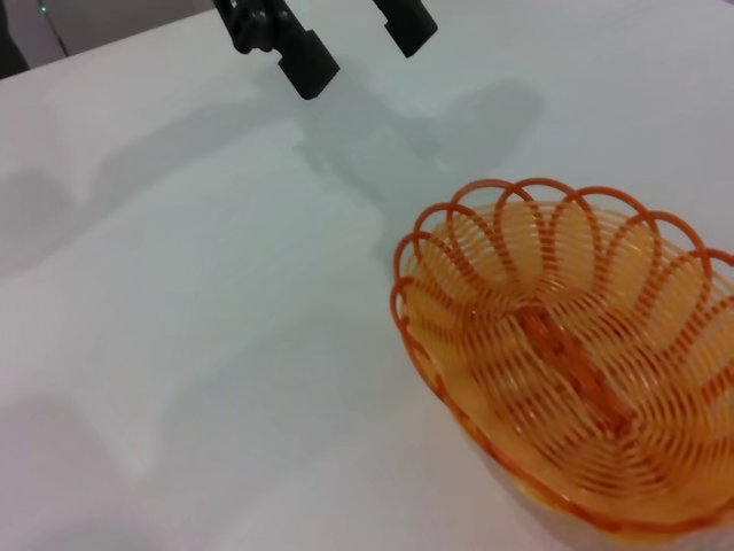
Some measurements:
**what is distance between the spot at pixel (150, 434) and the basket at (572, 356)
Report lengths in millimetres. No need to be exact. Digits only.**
202

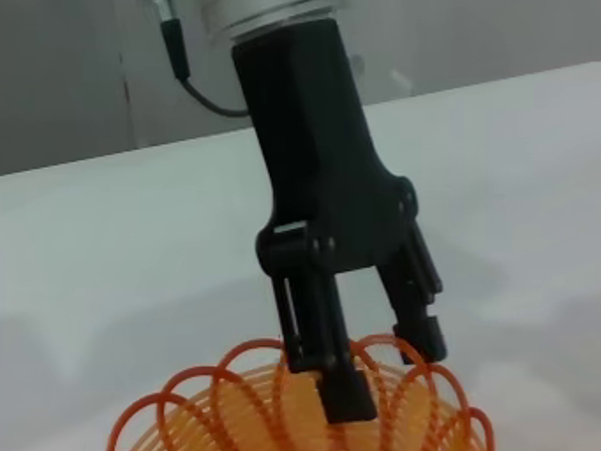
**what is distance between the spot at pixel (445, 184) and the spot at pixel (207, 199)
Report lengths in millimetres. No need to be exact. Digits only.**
150

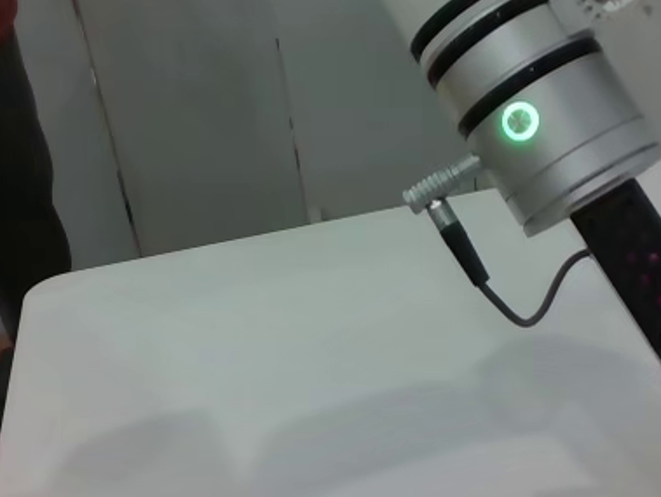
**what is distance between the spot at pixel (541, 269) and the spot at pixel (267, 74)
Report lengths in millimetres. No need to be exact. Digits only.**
1209

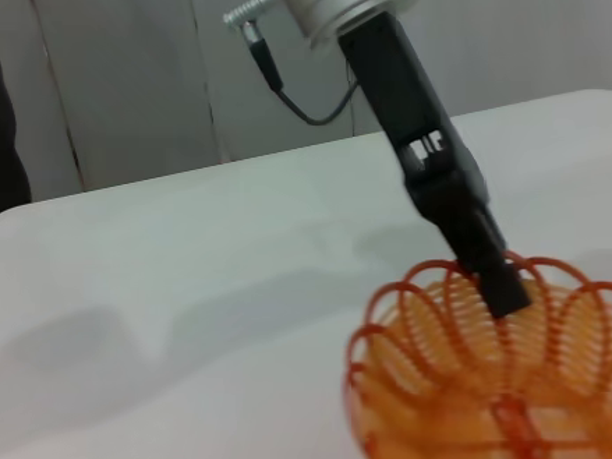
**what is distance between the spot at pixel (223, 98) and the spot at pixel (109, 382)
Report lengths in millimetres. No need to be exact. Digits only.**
1404

